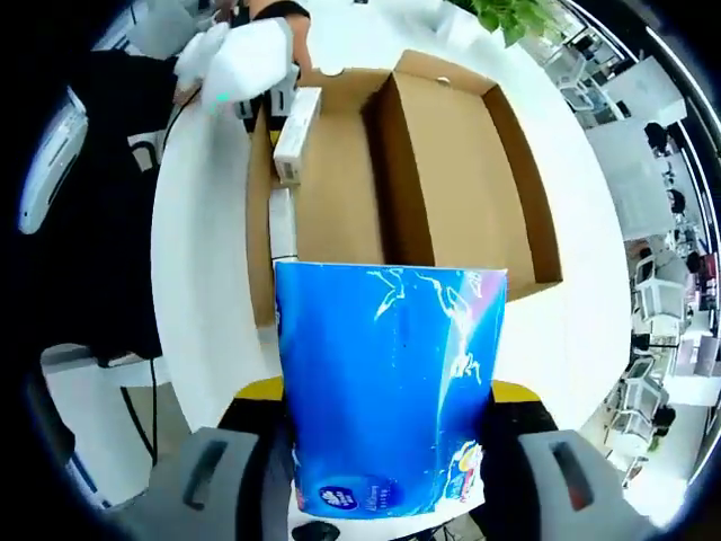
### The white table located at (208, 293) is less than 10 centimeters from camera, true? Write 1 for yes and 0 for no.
0

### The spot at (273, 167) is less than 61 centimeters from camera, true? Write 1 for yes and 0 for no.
1

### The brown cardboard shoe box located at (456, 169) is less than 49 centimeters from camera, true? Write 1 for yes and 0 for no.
1

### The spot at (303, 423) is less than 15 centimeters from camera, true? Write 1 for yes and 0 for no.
1

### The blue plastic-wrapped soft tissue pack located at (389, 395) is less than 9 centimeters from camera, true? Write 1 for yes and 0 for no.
1

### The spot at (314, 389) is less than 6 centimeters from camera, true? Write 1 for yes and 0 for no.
0

